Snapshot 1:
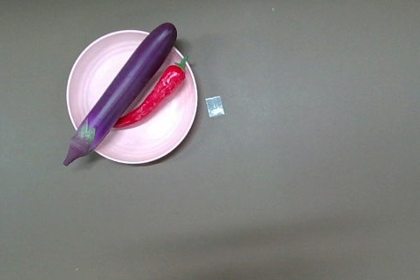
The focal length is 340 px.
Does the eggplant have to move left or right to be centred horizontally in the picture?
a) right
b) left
a)
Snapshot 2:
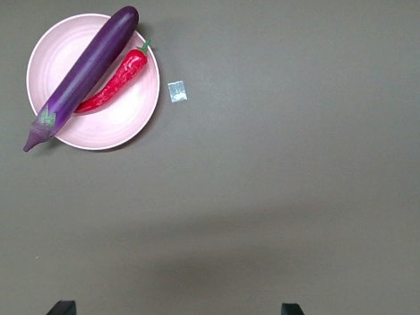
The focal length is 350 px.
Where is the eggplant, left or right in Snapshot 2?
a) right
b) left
b)
